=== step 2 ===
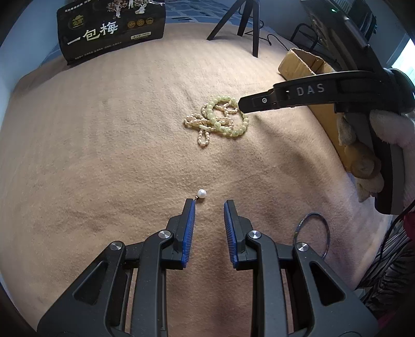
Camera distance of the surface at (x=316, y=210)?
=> 16.2cm.
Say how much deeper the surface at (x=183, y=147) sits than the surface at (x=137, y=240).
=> 4.5cm.
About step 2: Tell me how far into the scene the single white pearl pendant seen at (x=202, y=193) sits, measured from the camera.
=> 14.5cm.
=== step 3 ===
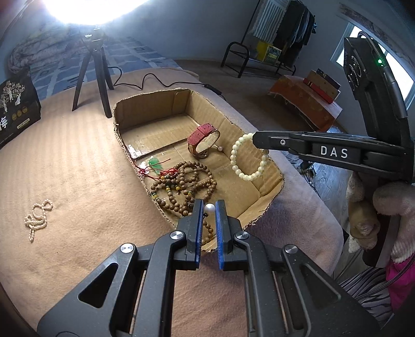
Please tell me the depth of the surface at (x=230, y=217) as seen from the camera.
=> 9.9cm.
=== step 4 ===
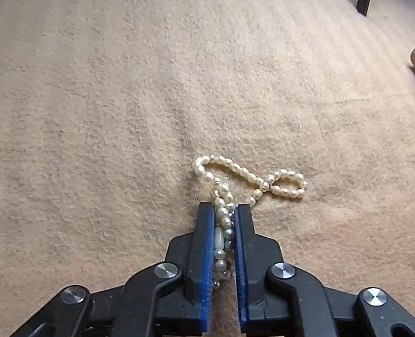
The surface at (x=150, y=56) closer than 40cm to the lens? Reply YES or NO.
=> YES.
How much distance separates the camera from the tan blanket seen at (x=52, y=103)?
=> 13.9cm.
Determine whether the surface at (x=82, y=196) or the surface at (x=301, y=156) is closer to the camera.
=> The surface at (x=82, y=196).
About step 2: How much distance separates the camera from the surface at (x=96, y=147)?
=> 14.7cm.
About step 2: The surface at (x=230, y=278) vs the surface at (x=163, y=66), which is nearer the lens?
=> The surface at (x=230, y=278).
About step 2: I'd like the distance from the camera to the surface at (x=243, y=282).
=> 11.9cm.
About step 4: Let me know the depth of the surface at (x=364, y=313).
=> 6.2cm.
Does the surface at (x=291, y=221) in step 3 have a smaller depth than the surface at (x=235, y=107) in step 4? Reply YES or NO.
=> NO.
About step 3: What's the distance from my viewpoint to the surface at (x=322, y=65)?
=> 188.4cm.
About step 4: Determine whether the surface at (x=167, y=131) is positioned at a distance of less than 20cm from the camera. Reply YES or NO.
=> YES.
